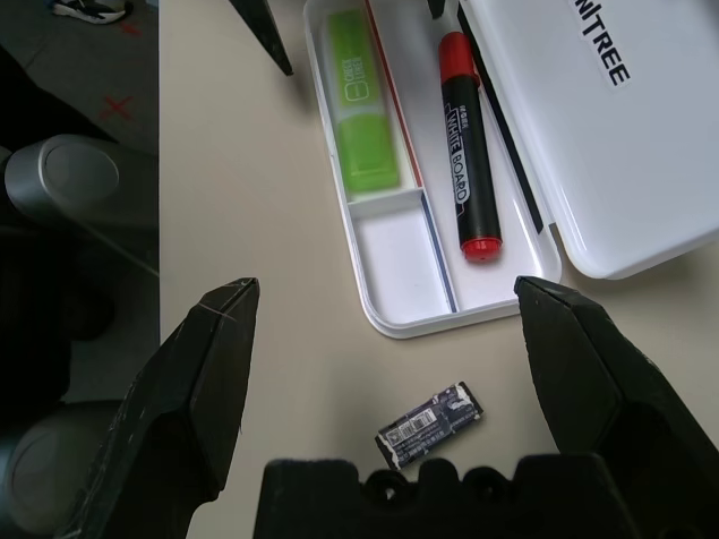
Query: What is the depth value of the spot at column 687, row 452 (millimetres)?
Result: 68 mm
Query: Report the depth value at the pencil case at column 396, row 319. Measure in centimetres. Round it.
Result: 20 cm
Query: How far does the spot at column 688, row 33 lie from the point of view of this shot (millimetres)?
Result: 150 mm
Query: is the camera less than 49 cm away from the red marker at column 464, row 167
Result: yes
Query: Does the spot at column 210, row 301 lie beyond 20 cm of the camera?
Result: no
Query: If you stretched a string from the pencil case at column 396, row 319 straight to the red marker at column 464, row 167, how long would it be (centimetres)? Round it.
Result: 8 cm
